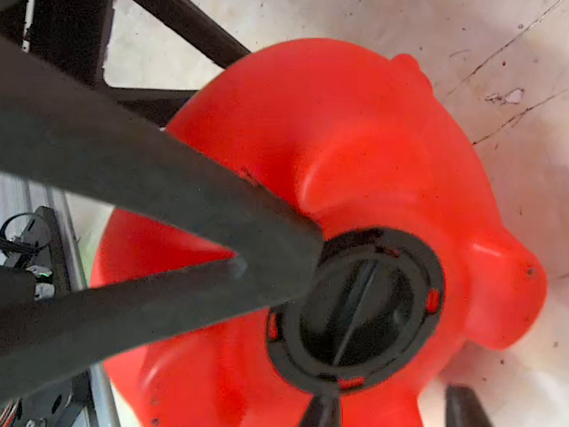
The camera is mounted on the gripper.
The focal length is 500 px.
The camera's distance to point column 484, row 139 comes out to 17.8 cm.
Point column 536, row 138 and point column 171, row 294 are 13.2 cm apart.
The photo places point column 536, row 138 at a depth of 16.2 cm.
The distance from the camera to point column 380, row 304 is 12.0 cm.
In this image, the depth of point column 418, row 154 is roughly 10.8 cm.
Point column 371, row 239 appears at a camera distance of 10.8 cm.
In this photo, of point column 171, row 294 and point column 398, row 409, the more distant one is point column 398, row 409.
